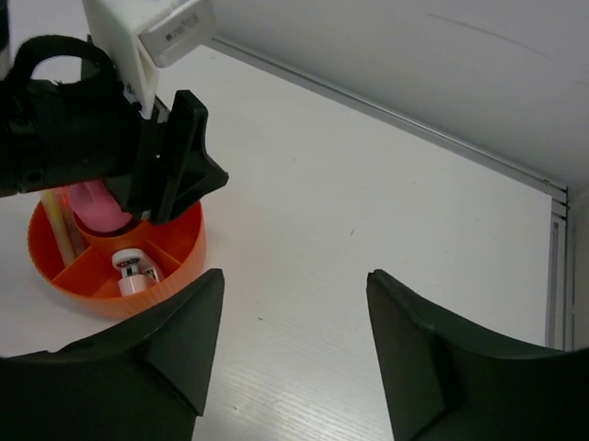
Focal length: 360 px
| the cream stick at (61,225) L/R | left |
| distance camera to the cream stick at (61,225) (centimeters) | 33.0 |
| fingertip plane to the pink-capped tube at (133,268) (centimeters) | 9.7 |
| end effector lateral offset to the pink-capped tube at (133,268) (centimeters) | left: 14.2 |
